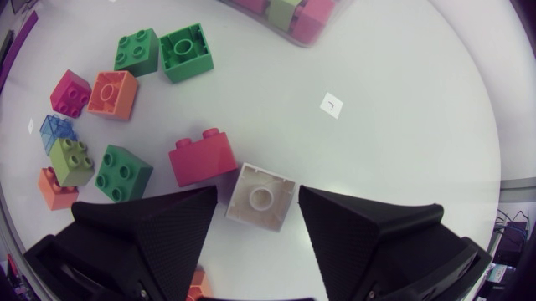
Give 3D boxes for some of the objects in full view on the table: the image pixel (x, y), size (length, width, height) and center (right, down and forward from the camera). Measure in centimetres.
green toy block: [185, 53]; [3.9, 3.3, 2.4]; [-5.7, -6.6, 11.1] cm

